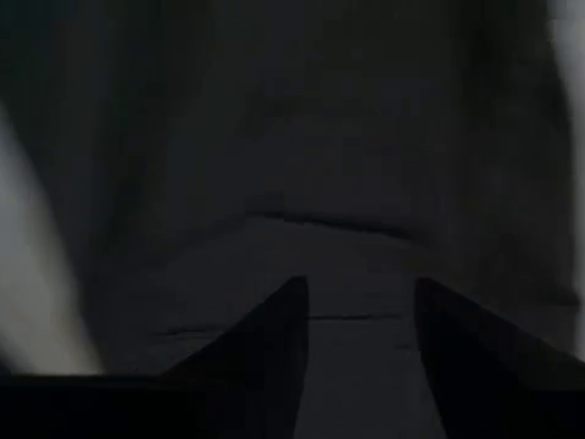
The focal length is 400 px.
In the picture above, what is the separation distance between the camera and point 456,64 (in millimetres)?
180

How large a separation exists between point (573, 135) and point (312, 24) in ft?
0.444

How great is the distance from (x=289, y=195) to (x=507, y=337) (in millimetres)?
153

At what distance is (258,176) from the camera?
21.2 centimetres

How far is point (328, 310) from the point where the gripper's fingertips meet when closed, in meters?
0.113

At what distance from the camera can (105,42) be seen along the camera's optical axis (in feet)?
0.716

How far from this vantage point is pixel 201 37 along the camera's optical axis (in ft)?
0.675

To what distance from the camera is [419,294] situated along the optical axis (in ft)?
0.318

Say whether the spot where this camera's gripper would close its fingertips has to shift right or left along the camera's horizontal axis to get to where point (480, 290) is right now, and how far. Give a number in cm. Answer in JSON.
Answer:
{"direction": "right", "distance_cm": 7.8}

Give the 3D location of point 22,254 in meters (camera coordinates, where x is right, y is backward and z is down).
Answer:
(-0.165, -0.255, 0.021)

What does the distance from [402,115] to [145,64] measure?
0.451 feet

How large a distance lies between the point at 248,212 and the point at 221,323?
0.224ft

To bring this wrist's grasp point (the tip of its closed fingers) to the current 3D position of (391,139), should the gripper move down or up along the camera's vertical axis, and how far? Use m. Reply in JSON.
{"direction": "up", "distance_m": 0.059}

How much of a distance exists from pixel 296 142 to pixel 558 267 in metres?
0.147

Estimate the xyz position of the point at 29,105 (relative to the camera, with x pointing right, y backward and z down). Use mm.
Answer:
(-148, -236, -65)

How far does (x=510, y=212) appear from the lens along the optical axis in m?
0.187

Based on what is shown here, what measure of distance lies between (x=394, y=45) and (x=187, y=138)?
0.382ft

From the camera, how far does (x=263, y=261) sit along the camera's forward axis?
220mm

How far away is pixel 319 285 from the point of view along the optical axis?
0.215 metres

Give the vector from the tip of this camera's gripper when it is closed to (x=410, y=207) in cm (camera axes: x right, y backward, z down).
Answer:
(4.0, -8.9, -2.5)

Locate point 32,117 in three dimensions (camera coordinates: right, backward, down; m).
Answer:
(-0.148, -0.237, -0.058)

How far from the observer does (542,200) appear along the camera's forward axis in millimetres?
182
